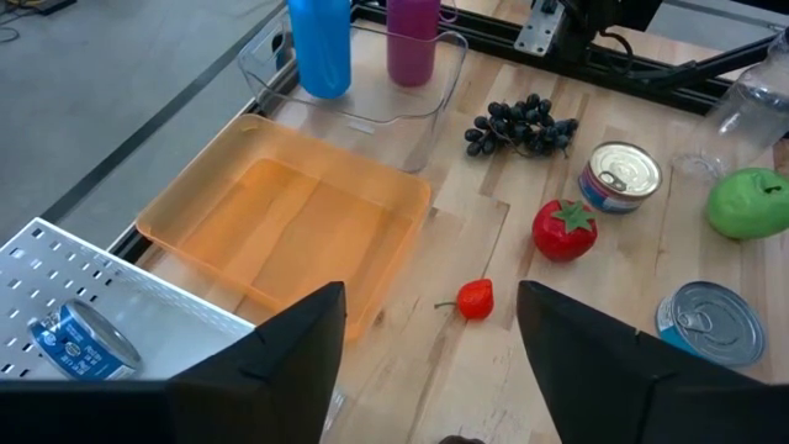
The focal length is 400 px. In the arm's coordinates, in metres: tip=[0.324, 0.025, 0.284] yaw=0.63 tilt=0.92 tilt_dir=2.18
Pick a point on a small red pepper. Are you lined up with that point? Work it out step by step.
Small red pepper: pixel (471, 300)
Where the gripper would land if it went straight down: (403, 425)
Gap right in the picture ≈ 0.067 m
Gap up in the picture ≈ 0.109 m
Picture right, in the arm's axes = (cos(yaw), sin(yaw)) = (cos(0.63), sin(0.63)) = (0.808, 0.589)
Picture up, in the arm's axes = (-sin(yaw), cos(yaw)) = (-0.589, 0.808)
Move = gap right * picture right + gap up * picture up = 0.067 * (0.808, 0.589) + 0.109 * (-0.589, 0.808) = (-0.010, 0.128) m
Target = tip + move = (0.324, 0.025) + (-0.010, 0.128) = (0.314, 0.153) m
Length of the move = sqrt((-0.010)^2 + 0.128^2) = 0.128 m
Lined up (within 0.02 m)? 0.128 >= 0.02, so no
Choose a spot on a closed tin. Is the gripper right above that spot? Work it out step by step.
Closed tin: pixel (709, 322)
Where the gripper would land if it went straight down: (403, 425)
Gap right in the picture ≈ 0.300 m
Gap up in the picture ≈ 0.086 m
Picture right, in the arm's axes = (cos(yaw), sin(yaw)) = (cos(0.63), sin(0.63)) = (0.808, 0.589)
Picture up, in the arm's axes = (-sin(yaw), cos(yaw)) = (-0.589, 0.808)
Move = gap right * picture right + gap up * picture up = 0.300 * (0.808, 0.589) + 0.086 * (-0.589, 0.808) = (0.192, 0.246) m
Target = tip + move = (0.324, 0.025) + (0.192, 0.246) = (0.516, 0.271) m
Length of the move = sqrt(0.192^2 + 0.246^2) = 0.312 m
Lined up (within 0.02 m)? 0.312 >= 0.02, so no
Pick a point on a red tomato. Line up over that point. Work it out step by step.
Red tomato: pixel (564, 231)
Where the gripper would land if it went straight down: (403, 425)
Gap right in the picture ≈ 0.165 m
Gap up in the picture ≈ 0.173 m
Picture right, in the arm's axes = (cos(yaw), sin(yaw)) = (cos(0.63), sin(0.63)) = (0.808, 0.589)
Picture up, in the arm's axes = (-sin(yaw), cos(yaw)) = (-0.589, 0.808)
Move = gap right * picture right + gap up * picture up = 0.165 * (0.808, 0.589) + 0.173 * (-0.589, 0.808) = (0.031, 0.237) m
Target = tip + move = (0.324, 0.025) + (0.031, 0.237) = (0.355, 0.262) m
Length of the move = sqrt(0.031^2 + 0.237^2) = 0.239 m
Lined up already (within 0.02 m)? 0.239 >= 0.02, so no
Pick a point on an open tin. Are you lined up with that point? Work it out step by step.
Open tin: pixel (619, 175)
Where the gripper would land if it went straight down: (403, 425)
Gap right in the picture ≈ 0.258 m
Gap up in the picture ≈ 0.261 m
Picture right, in the arm's axes = (cos(yaw), sin(yaw)) = (cos(0.63), sin(0.63)) = (0.808, 0.589)
Picture up, in the arm's axes = (-sin(yaw), cos(yaw)) = (-0.589, 0.808)
Move = gap right * picture right + gap up * picture up = 0.258 * (0.808, 0.589) + 0.261 * (-0.589, 0.808) = (0.055, 0.363) m
Target = tip + move = (0.324, 0.025) + (0.055, 0.363) = (0.379, 0.388) m
Length of the move = sqrt(0.055^2 + 0.363^2) = 0.367 m
Lined up (within 0.02 m)? 0.367 >= 0.02, so no
